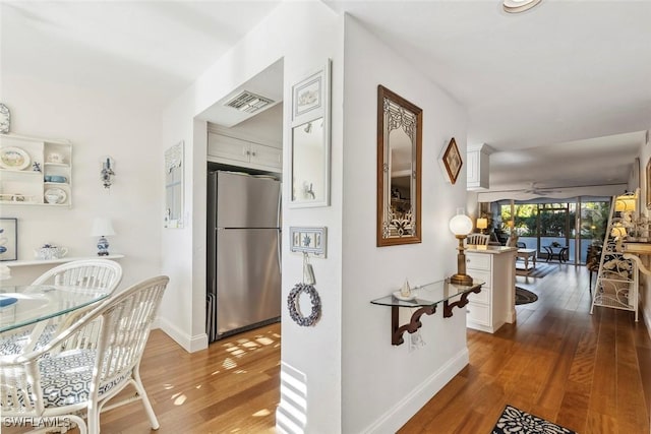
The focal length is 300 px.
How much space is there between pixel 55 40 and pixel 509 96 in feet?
10.9

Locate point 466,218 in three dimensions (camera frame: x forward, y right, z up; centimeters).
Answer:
(221, 105, -1)

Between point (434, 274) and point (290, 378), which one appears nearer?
point (290, 378)

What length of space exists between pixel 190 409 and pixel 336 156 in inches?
71.8

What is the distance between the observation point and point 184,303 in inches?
111

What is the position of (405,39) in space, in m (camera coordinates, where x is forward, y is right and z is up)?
(1.63, 0.44, 0.98)

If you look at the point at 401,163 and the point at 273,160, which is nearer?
the point at 401,163

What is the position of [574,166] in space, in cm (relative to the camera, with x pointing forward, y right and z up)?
(585, 492, 101)

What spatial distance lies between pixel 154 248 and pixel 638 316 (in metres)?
6.04

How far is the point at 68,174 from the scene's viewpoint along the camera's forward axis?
2748 millimetres

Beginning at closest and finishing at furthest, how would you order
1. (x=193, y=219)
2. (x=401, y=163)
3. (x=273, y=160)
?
1. (x=401, y=163)
2. (x=193, y=219)
3. (x=273, y=160)

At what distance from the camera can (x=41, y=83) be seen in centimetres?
264

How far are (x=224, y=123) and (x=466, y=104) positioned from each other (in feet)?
7.22

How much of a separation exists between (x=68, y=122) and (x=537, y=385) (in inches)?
179

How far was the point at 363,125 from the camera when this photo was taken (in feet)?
4.98

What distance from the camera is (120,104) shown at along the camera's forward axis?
9.97 ft

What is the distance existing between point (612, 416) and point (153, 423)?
2.78 m

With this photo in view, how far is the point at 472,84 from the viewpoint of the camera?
7.05ft

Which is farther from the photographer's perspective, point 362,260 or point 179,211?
point 179,211

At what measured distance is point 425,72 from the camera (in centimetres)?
199

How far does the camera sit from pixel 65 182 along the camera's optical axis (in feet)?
8.91

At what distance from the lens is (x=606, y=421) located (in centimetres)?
179

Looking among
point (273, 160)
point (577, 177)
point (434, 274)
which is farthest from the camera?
point (577, 177)
